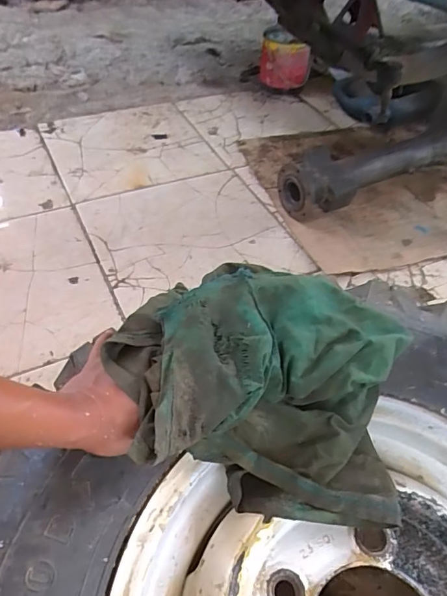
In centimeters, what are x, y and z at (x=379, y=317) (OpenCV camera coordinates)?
(16.7, 2.1, 46.4)

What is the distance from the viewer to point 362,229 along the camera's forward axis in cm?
96.8

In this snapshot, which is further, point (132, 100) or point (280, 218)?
point (132, 100)

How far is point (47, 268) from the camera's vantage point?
0.827 m

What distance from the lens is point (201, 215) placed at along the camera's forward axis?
96.2 cm

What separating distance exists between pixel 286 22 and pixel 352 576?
85.9cm

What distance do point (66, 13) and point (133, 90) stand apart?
2.505ft

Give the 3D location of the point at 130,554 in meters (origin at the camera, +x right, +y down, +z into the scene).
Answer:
(-0.079, 0.220, 0.371)

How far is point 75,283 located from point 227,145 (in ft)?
1.989

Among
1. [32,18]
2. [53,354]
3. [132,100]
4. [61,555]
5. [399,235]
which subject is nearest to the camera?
[61,555]

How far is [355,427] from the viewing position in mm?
452

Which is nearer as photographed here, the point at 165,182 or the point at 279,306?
the point at 279,306

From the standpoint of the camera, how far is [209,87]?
137.6 centimetres

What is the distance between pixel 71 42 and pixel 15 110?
0.556m

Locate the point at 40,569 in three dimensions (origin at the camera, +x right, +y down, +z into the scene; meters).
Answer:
(-0.140, 0.209, 0.333)

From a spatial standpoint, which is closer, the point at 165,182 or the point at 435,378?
the point at 435,378

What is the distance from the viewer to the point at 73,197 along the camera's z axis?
0.973m

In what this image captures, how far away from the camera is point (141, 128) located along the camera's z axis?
119.3 centimetres

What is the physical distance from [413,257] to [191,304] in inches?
25.98

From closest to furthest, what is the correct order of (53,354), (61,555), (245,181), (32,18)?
(61,555), (53,354), (245,181), (32,18)

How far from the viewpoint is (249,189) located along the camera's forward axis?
3.426ft

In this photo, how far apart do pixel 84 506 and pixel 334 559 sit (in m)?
0.230

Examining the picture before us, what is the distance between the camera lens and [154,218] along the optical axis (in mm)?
942
